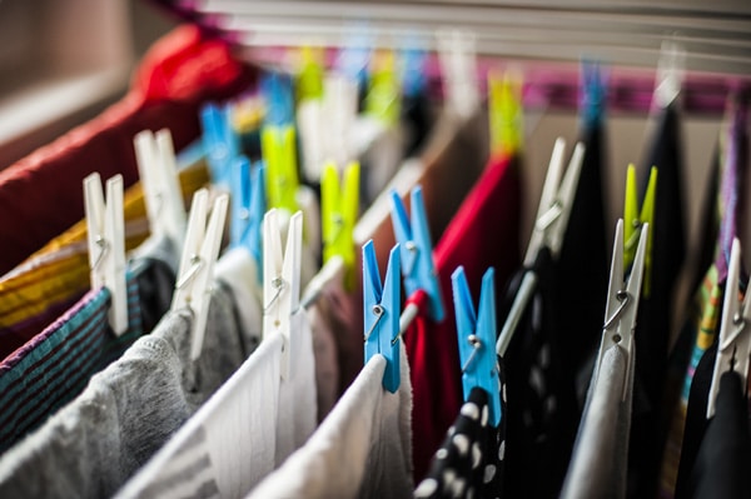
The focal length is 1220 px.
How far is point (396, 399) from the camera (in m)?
0.590
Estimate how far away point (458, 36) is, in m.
0.893
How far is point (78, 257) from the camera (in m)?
0.669
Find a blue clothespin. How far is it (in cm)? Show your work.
Position in the image: (478, 339)
Edge pixels: (462, 267), (491, 424)
Span in the image = √((491 - 462)² + (424 - 267)²) = 160 px
Physical span ≈ 7.6 cm
Depth = focal length × physical span / span in the image = 1220 × 7.6 / 160 = 58.0 cm
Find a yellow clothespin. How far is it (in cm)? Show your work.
Position in the image: (638, 221)
Edge pixels: (631, 164), (645, 295)
Span in the image = √((645 - 631)² + (295 - 164)²) = 132 px
Physical span ≈ 6.8 cm
Depth = focal length × physical span / span in the image = 1220 × 6.8 / 132 = 62.8 cm
